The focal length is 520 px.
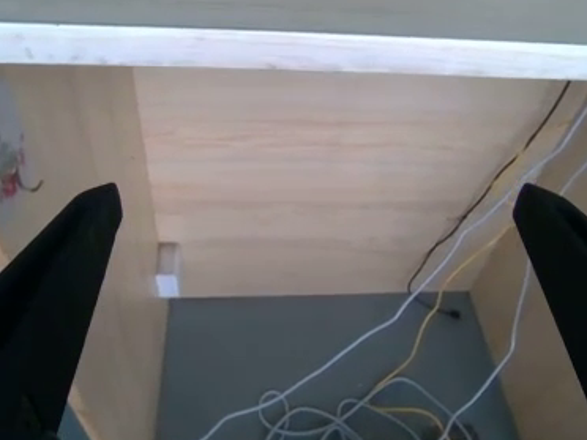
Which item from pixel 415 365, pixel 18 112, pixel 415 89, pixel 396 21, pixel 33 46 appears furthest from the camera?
pixel 415 365

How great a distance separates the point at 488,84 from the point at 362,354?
602mm

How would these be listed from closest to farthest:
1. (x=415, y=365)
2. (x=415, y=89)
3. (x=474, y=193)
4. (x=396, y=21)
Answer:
(x=396, y=21)
(x=415, y=89)
(x=474, y=193)
(x=415, y=365)

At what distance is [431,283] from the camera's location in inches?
47.74

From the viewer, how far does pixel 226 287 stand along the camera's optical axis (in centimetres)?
116.2

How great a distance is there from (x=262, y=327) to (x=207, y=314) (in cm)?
12.4

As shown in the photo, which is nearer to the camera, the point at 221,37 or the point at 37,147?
the point at 221,37

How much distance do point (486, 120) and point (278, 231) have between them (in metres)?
0.425

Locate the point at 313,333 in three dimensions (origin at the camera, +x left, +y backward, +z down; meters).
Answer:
(-0.044, -1.154, 0.248)

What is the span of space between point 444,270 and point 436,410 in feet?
0.973

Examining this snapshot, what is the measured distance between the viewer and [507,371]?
1.113 metres

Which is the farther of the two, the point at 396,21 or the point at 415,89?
the point at 415,89

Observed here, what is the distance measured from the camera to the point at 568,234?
11.1 centimetres

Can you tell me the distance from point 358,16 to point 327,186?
2.472 feet

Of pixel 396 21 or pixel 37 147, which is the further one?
pixel 37 147

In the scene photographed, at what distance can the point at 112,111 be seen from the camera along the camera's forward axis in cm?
62.4

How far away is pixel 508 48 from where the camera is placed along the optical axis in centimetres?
20.4

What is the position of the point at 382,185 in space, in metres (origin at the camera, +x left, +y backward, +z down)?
(-0.164, -0.975, -0.062)

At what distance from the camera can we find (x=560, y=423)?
956 mm

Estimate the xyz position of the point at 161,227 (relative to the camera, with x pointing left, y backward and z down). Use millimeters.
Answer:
(246, -997, 16)

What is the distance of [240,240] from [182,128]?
0.965 ft

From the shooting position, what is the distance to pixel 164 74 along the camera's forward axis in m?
0.763

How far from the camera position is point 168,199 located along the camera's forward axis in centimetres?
94.5
